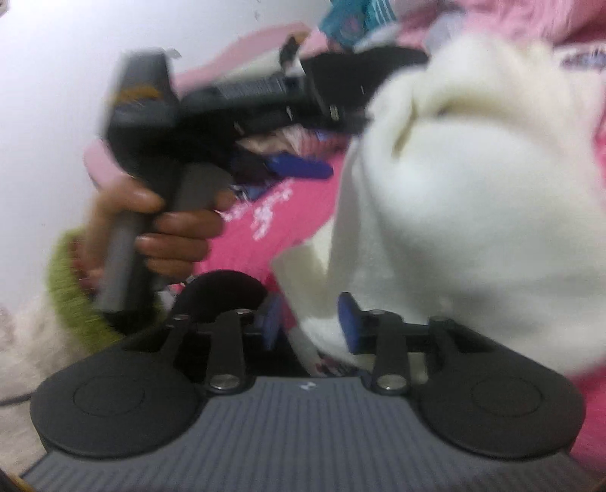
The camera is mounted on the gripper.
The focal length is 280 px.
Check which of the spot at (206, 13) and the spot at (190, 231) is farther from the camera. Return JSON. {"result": "spot at (206, 13)"}
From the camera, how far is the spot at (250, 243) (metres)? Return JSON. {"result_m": 0.473}
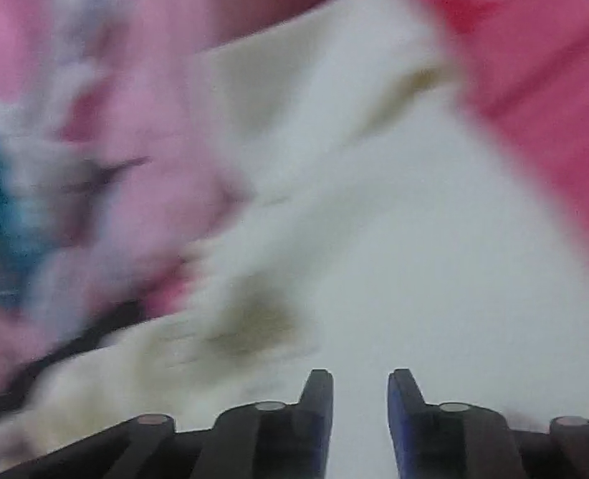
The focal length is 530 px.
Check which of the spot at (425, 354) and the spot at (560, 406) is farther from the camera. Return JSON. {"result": "spot at (425, 354)"}
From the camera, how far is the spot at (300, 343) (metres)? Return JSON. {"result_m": 0.294}
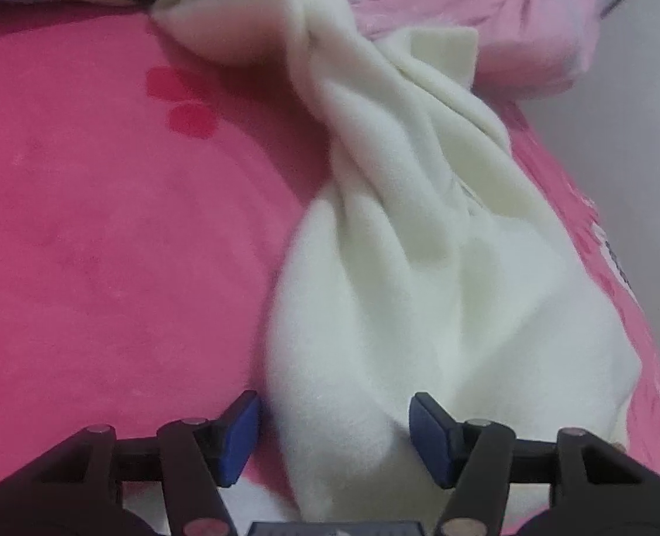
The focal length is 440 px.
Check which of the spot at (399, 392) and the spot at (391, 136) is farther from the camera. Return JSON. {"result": "spot at (391, 136)"}
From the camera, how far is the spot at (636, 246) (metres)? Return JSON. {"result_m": 1.325}
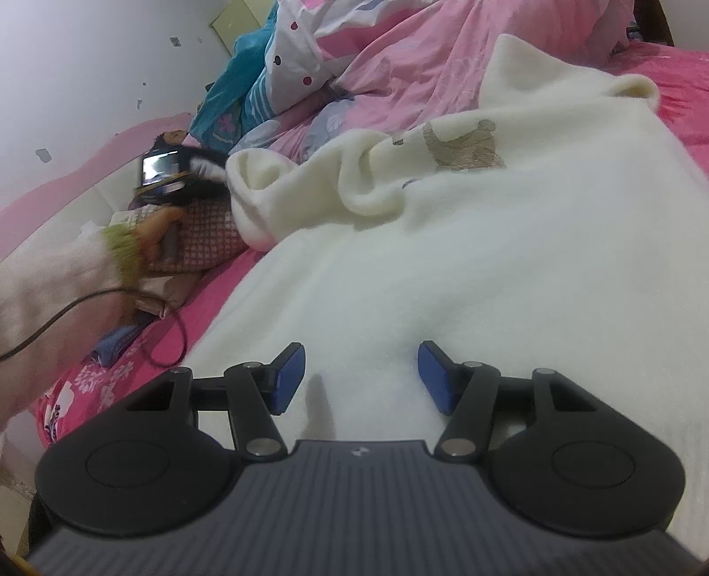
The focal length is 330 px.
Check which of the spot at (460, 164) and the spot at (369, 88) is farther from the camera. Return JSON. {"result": "spot at (369, 88)"}
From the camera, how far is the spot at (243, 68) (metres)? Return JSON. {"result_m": 0.671}
